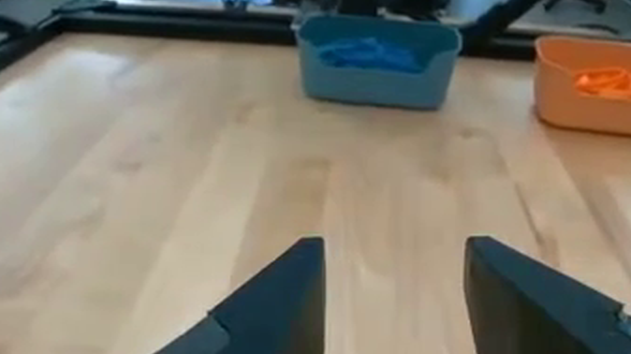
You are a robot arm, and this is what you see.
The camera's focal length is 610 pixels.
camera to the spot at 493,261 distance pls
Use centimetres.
9.2

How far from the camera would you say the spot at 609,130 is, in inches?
20.9

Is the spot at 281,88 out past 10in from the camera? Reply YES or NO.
YES.

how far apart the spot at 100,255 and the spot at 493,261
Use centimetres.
31.7

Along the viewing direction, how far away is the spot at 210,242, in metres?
0.381

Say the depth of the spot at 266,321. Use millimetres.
73

